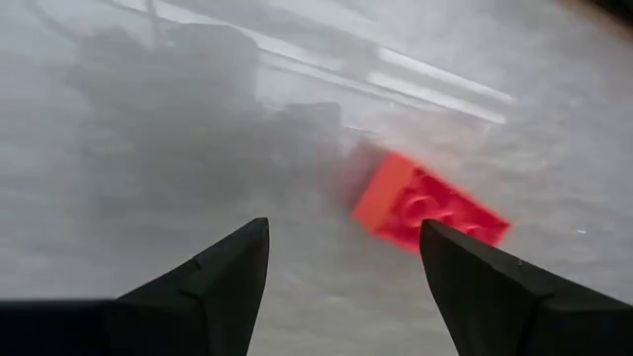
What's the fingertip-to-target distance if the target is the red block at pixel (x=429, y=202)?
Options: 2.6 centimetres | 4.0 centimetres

4.0 centimetres

